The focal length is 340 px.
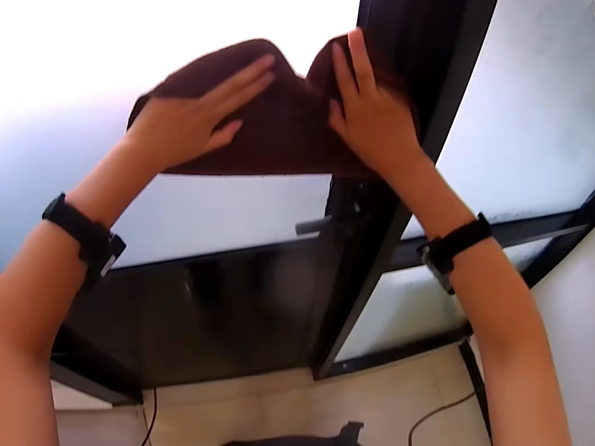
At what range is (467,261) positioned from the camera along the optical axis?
0.289m

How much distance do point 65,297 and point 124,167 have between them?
12.5 cm

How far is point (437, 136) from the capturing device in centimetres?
35.1

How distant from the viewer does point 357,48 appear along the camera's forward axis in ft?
0.952

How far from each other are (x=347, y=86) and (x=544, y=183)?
0.635 meters

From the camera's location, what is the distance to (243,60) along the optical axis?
29.4 centimetres

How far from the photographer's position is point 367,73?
0.306 meters

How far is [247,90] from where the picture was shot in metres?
0.319

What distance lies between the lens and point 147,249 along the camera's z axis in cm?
51.0

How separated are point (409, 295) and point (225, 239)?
71.1cm

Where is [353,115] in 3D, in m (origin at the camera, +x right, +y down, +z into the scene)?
(0.058, -0.112, 0.338)

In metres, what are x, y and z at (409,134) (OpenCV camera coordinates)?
(0.115, -0.094, 0.331)

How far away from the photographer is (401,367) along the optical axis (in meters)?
1.341

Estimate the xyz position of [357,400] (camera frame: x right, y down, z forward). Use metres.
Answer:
(0.241, 0.695, 1.193)

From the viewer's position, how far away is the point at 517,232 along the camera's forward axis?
0.670m
